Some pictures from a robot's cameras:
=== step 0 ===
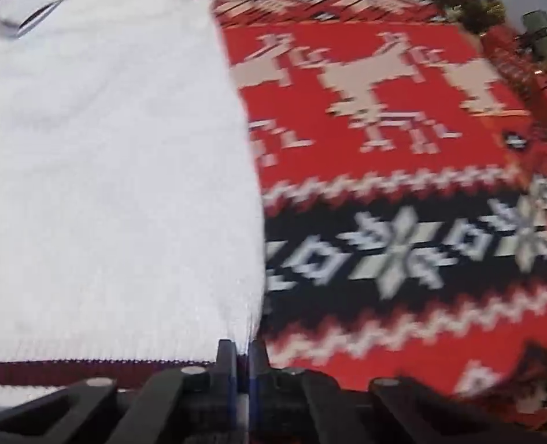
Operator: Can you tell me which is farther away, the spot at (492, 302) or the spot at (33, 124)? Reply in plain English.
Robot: Of the spot at (492, 302) and the spot at (33, 124), the more distant from the viewpoint is the spot at (33, 124).
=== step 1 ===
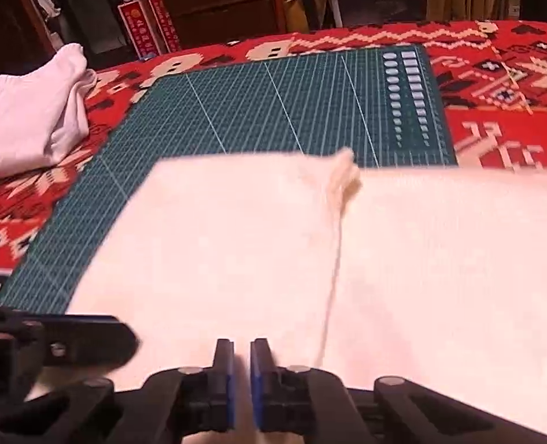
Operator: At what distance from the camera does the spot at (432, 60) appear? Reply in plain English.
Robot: By my estimate, the spot at (432, 60) is 36.6 centimetres from the camera.
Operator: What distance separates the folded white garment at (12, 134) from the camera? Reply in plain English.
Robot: The camera sees the folded white garment at (12, 134) at a depth of 40.3 centimetres.
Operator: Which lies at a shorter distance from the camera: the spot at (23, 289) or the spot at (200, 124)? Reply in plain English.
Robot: Of the spot at (23, 289) and the spot at (200, 124), the shallower in depth is the spot at (23, 289).
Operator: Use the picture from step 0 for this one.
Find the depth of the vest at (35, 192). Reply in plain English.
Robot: The vest at (35, 192) appears at a camera distance of 24.8 centimetres.
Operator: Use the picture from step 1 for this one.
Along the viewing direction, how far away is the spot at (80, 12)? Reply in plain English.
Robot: The camera's distance to the spot at (80, 12) comes out to 204.1 centimetres.
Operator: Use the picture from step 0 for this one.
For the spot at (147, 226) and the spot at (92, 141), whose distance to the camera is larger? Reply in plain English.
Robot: For the spot at (147, 226) versus the spot at (92, 141), the deeper object is the spot at (92, 141).
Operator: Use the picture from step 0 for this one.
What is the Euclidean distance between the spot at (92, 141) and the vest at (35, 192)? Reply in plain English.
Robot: The real-world distance between the spot at (92, 141) and the vest at (35, 192) is approximately 5.4 centimetres.
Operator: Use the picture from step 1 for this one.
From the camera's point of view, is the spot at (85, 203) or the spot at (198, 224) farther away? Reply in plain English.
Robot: Seen from the camera, of the spot at (198, 224) and the spot at (85, 203) the further one is the spot at (85, 203).
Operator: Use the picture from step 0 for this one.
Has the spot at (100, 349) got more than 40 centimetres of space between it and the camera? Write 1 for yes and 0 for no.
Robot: 0
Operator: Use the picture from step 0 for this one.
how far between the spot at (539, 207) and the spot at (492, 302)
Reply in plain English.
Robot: The distance of the spot at (539, 207) from the spot at (492, 302) is about 9.6 centimetres.
